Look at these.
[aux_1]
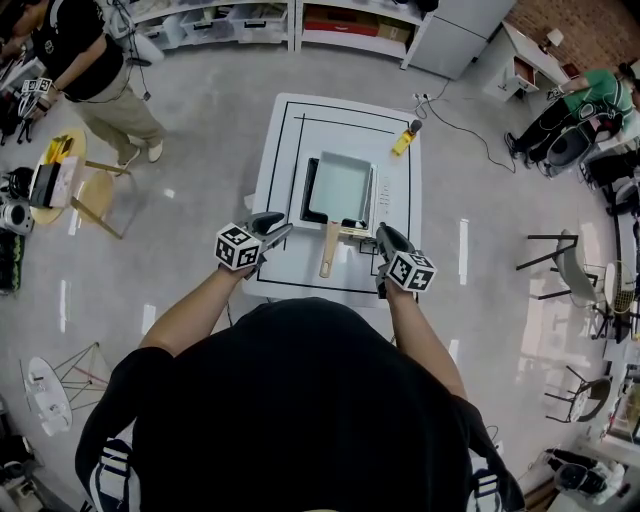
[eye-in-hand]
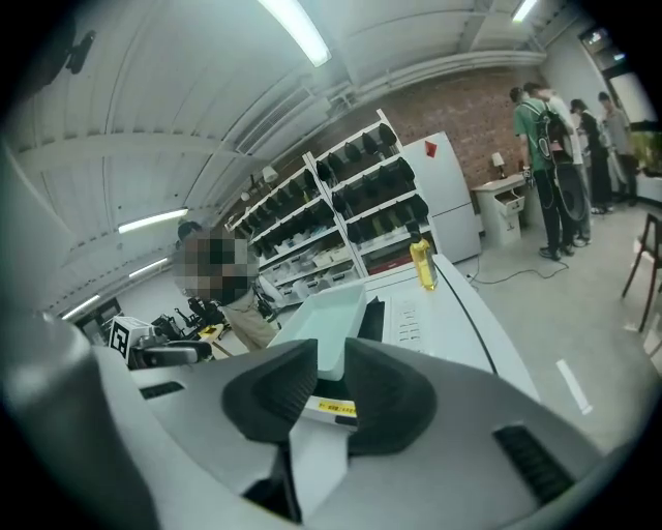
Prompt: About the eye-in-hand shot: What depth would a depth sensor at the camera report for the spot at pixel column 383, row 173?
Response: I'd estimate 147 cm.

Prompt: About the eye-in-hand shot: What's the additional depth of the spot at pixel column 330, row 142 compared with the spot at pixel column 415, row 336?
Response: Depth difference is 187 cm.

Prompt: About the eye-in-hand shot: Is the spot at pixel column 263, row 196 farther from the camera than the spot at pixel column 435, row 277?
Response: Yes

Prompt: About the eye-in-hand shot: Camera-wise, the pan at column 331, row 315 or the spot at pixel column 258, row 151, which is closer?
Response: Looks like the pan at column 331, row 315.

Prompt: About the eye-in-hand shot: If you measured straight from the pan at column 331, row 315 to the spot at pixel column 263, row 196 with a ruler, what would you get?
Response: It's about 261 cm.

